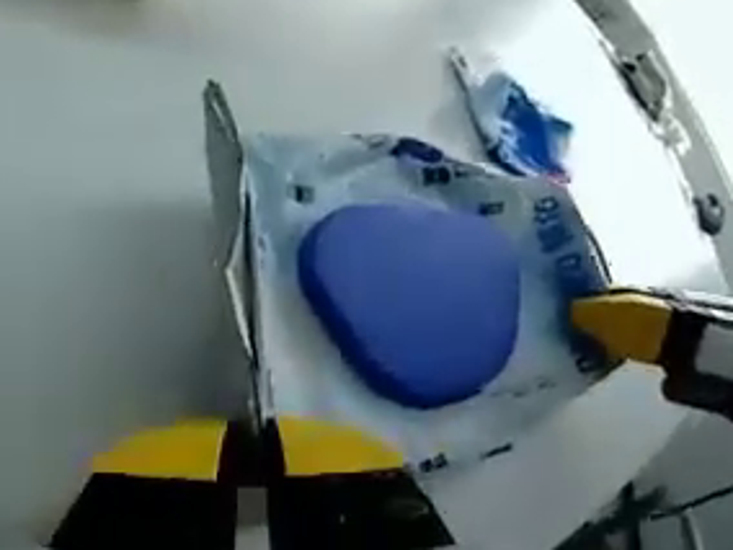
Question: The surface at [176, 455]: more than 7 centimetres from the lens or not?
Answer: Yep

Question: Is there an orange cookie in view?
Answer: Nope

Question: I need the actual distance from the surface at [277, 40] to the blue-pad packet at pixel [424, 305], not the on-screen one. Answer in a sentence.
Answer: They're about 15.4 centimetres apart.

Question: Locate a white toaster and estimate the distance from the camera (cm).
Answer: No white toaster in view, so I can't say.

